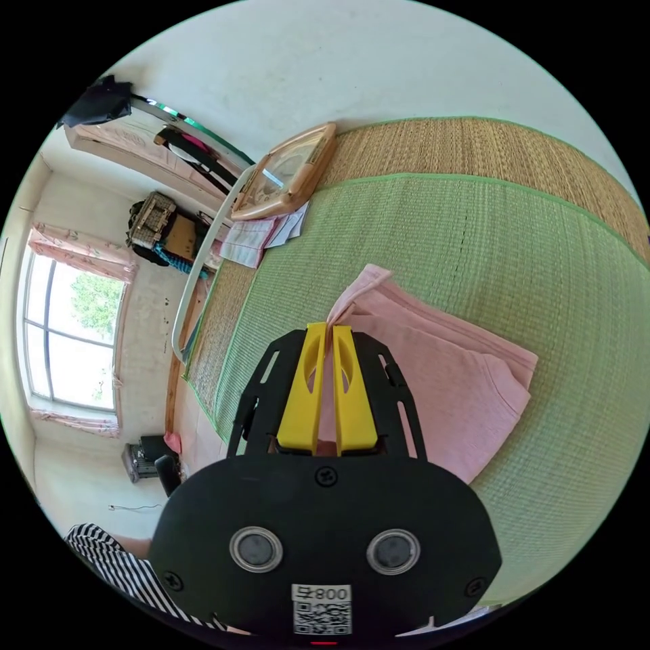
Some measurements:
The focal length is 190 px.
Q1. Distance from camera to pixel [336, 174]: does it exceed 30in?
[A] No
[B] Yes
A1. A

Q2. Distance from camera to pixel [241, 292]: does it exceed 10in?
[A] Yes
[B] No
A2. A

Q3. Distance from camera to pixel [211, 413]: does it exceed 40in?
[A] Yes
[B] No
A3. B

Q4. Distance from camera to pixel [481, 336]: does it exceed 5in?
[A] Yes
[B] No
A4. A

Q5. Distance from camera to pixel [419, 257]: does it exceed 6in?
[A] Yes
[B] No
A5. A

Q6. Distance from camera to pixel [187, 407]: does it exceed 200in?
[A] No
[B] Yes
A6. A

